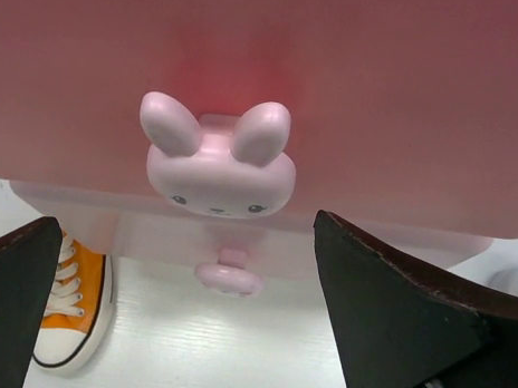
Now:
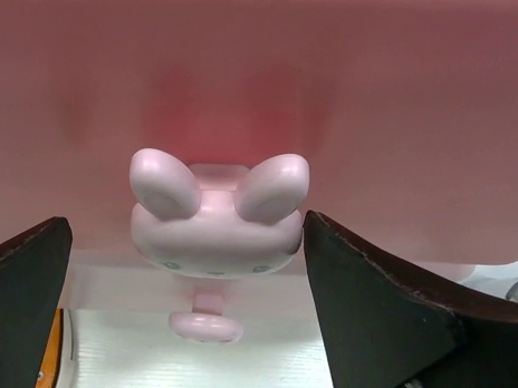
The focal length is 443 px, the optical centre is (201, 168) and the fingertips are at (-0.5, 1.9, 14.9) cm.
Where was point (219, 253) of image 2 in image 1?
[217, 190]
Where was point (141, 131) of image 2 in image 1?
[160, 82]
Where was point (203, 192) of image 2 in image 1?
[205, 134]
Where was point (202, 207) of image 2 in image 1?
[202, 147]
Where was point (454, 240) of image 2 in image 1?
[464, 212]
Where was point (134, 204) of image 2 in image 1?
[150, 145]
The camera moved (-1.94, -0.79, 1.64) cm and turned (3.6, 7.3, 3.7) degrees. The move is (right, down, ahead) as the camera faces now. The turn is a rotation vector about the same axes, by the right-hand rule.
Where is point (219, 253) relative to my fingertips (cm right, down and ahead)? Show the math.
Match in image 1: (217, 190)
Lens distortion: small
Corrected for the turn = (217, 190) rotated by (-3.6, -7.3, -3.7) degrees = (163, 219)
Disparity in x = 163 - 219 = -56 px
Pixels from centre = 163 - 201 = -38 px
Depth = (focal length * move right - pixels from centre * move ahead) / disparity = (443 * (-1.94) - (-38) * 1.64) / (-56) = (-859.42 - (-62.32)) / (-56) = -797.1 / (-56) = 14.2 cm
Right of the camera = (x - centre x) * depth / focal length = (219 - 201) * 14.2 / 443 = 0.6 cm
Down from the camera = (y - centre y) * depth / focal length = (253 - 168) * 14.2 / 443 = 2.7 cm
From the fingertips = (right, down, depth) - fingertips = (0.6, 2.7, 14.2) - (-0.5, 1.9, 14.9) = (1.1, 0.8, -0.7) cm
Would closing now pinch that exact spot? yes
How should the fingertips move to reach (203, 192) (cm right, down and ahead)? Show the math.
Match in image 1: (205, 134)
Lens distortion: small
Corrected for the turn = (205, 134) rotated by (-3.6, -7.3, -3.7) degrees = (147, 163)
Disparity in x = 147 - 203 = -56 px
Pixels from centre = 147 - 201 = -54 px
Depth = (focal length * move right - pixels from centre * move ahead) / disparity = (443 * (-1.94) - (-54) * 1.64) / (-56) = (-859.42 - (-88.56)) / (-56) = -770.86 / (-56) = 13.8 cm
Right of the camera = (x - centre x) * depth / focal length = (203 - 201) * 13.8 / 443 = 0.1 cm
Down from the camera = (y - centre y) * depth / focal length = (192 - 168) * 13.8 / 443 = 0.7 cm
From the fingertips = (right, down, depth) - fingertips = (0.1, 0.7, 13.8) - (-0.5, 1.9, 14.9) = (0.6, -1.2, -1.1) cm
Would closing now pinch that exact spot? maybe
